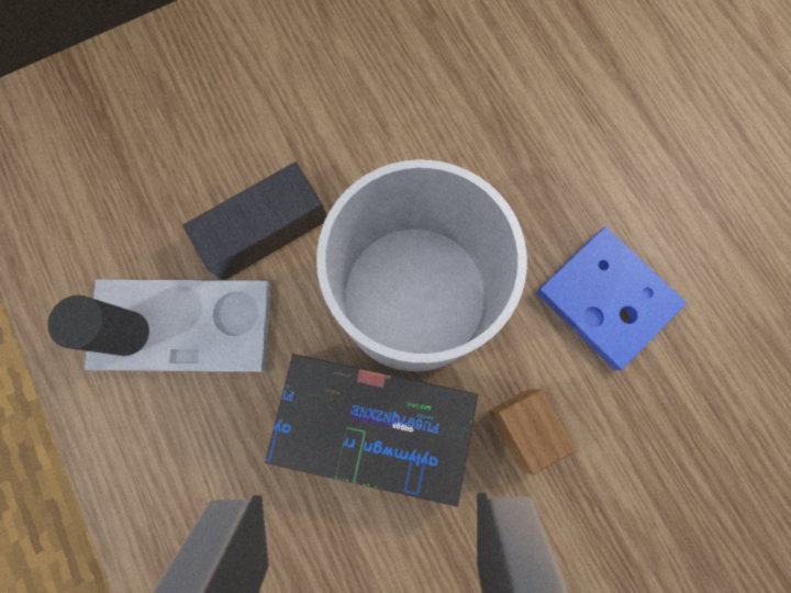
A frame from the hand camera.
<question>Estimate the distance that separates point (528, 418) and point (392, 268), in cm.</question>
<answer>Roughly 15 cm.</answer>
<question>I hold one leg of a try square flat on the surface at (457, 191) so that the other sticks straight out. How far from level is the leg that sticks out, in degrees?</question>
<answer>Roughly 0°.</answer>
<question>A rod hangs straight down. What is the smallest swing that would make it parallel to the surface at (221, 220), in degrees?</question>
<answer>Roughly 90°.</answer>
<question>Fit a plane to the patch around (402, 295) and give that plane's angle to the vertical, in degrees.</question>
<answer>Roughly 90°.</answer>
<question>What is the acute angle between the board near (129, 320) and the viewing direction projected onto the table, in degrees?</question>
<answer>Roughly 88°.</answer>
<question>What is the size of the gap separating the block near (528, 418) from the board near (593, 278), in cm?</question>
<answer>Roughly 6 cm.</answer>
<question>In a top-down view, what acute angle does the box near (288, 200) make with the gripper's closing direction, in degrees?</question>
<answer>Roughly 31°.</answer>
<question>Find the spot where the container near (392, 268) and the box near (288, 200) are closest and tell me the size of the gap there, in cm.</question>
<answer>Roughly 3 cm.</answer>
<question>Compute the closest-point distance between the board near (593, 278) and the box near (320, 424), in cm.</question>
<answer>Roughly 9 cm.</answer>
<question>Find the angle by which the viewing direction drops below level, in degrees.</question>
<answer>Roughly 79°.</answer>
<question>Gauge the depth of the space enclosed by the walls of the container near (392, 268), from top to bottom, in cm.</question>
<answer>Roughly 11 cm.</answer>
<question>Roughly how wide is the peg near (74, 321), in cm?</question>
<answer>Roughly 3 cm.</answer>
